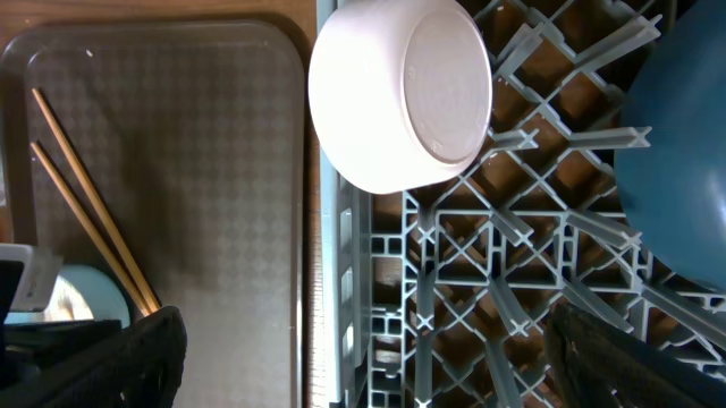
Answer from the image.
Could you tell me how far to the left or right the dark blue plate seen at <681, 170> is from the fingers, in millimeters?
162 millimeters right

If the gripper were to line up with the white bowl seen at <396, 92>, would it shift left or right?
right

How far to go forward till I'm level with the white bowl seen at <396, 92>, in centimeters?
10.5 centimeters

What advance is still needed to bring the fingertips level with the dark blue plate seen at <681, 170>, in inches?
4.1 inches

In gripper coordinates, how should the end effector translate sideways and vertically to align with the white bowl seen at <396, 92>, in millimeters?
16 millimeters right, then 47 millimeters up

